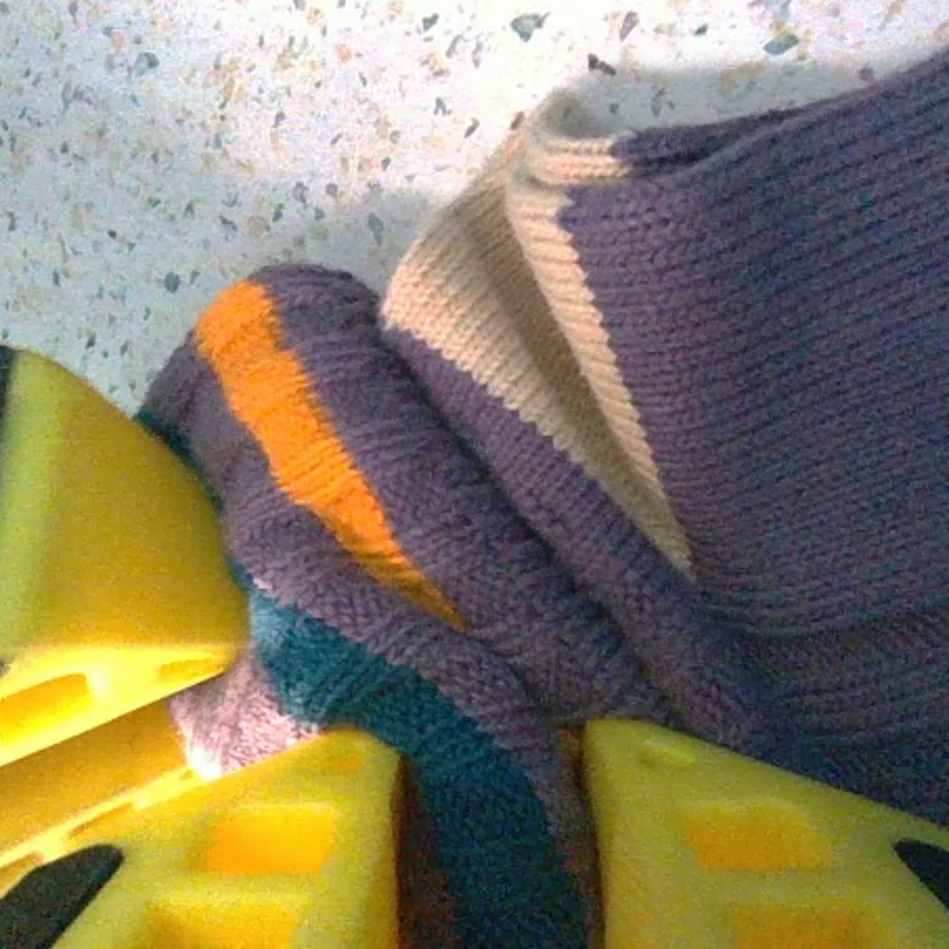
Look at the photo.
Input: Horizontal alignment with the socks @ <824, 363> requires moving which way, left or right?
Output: Right for the socks @ <824, 363>.
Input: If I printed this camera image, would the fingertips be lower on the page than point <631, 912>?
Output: No.
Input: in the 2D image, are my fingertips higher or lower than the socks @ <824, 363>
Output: In the 2D image, the fingertips appear lower than the socks @ <824, 363>.
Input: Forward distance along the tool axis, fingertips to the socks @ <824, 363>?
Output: 0.8 cm from the fingertips.
